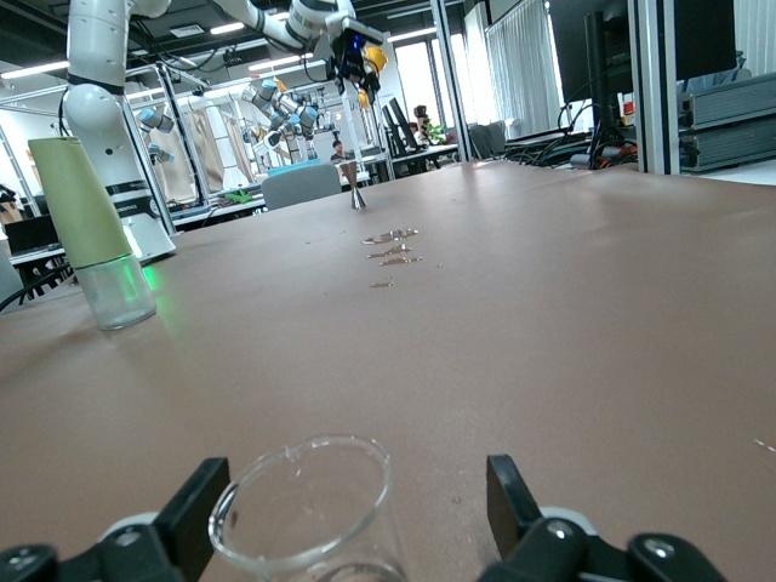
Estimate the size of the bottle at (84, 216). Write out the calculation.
Real size ≈ 22.8 cm
Edge pixels: (50, 138), (131, 324)
Size in pixels = √((131 - 50)² + (324 - 138)²) = 203 px
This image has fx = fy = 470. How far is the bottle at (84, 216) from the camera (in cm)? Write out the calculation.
Distance = focal length · real size / size in pixels = 470 · 22.8 / 203 = 52.8 cm
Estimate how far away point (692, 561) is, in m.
0.09
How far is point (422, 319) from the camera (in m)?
0.39
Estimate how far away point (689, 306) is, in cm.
30.5
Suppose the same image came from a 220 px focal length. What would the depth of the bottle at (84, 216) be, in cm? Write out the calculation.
Distance = focal length · real size / size in pixels = 220 · 22.8 / 203 = 24.7 cm
